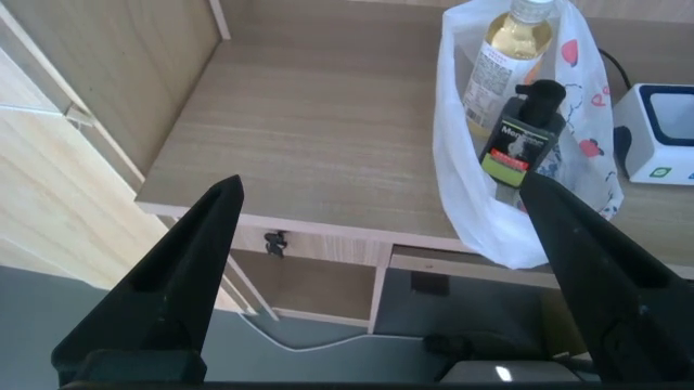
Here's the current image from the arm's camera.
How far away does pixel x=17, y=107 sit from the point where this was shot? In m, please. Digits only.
0.354
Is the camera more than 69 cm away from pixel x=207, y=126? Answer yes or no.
no
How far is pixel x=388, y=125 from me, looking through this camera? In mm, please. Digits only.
486
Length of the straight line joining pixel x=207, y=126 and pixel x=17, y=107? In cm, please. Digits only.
19.0
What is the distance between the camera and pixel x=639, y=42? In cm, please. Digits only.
58.9
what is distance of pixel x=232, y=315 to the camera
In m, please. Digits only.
1.038
